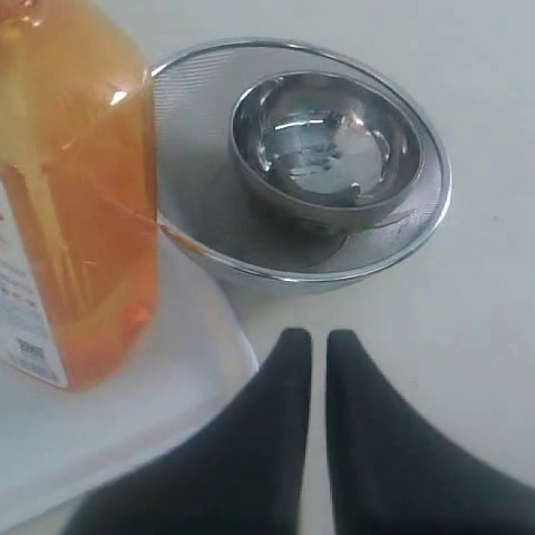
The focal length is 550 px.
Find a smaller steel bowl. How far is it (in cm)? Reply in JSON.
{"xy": [328, 153], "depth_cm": 42.1}
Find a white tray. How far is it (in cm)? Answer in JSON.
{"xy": [48, 445], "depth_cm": 29.7}
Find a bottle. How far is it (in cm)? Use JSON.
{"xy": [66, 173], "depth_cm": 19.3}
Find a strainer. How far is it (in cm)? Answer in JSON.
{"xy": [210, 216], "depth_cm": 40.2}
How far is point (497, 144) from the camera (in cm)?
53.4
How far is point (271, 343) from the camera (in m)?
0.36
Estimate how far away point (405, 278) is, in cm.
41.5
